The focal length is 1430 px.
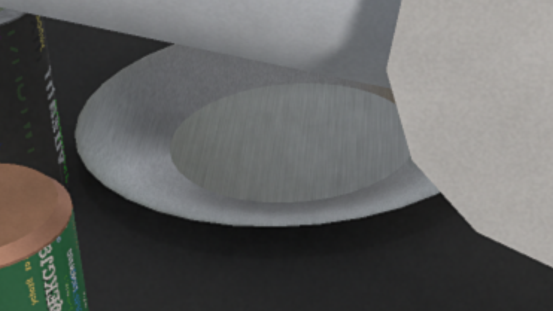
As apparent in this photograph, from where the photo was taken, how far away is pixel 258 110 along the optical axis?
0.76m

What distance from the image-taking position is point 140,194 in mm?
668

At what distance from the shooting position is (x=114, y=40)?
865mm

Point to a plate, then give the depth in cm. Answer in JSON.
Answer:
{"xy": [248, 142], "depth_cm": 73.5}

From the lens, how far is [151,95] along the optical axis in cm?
76.9

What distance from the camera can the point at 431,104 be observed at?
0.856 feet

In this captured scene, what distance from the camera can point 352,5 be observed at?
265 millimetres

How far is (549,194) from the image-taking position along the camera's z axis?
264 mm
